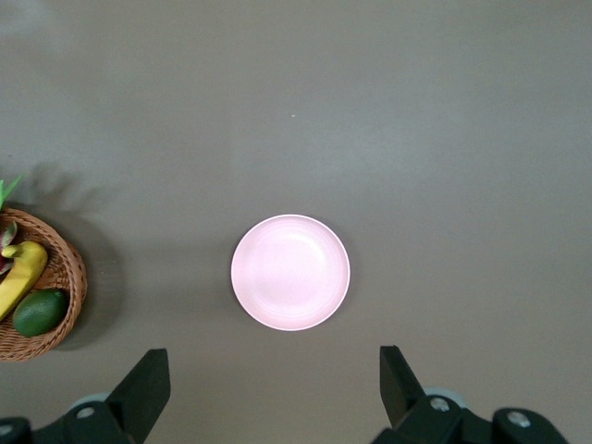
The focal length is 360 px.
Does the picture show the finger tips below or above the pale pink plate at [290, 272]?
below
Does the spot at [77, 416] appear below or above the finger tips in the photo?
below
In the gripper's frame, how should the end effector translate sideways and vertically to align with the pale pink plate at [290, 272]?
right by 0.3 centimeters, down by 7.4 centimeters
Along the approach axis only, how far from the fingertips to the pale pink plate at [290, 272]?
43.8 centimeters
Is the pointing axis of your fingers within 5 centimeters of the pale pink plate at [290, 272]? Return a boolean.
false
